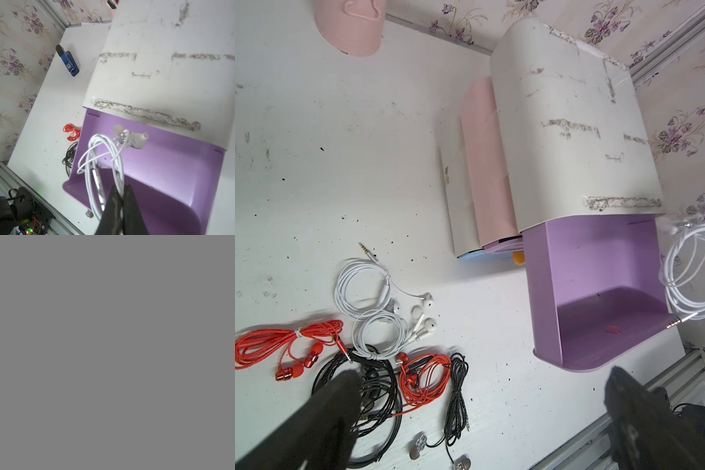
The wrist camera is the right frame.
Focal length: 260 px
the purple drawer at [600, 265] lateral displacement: right: 15.0 centimeters
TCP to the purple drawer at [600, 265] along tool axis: 22.0 centimeters
